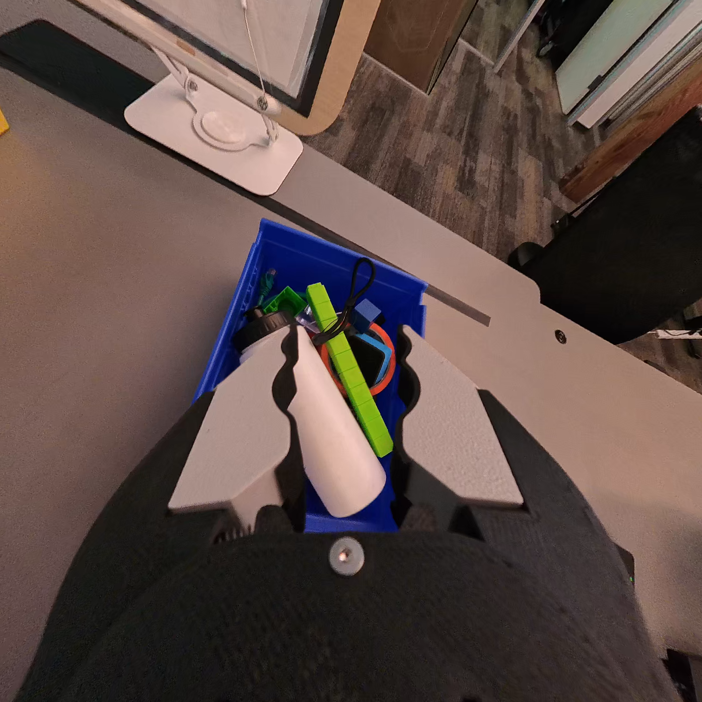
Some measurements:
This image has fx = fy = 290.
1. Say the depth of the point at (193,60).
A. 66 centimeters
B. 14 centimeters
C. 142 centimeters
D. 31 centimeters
D. 31 centimeters
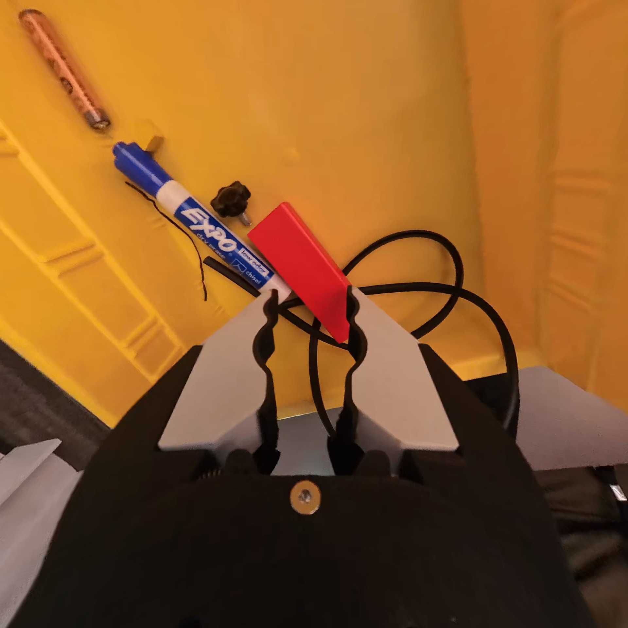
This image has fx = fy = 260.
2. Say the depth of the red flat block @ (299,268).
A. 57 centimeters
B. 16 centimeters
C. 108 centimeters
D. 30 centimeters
B. 16 centimeters
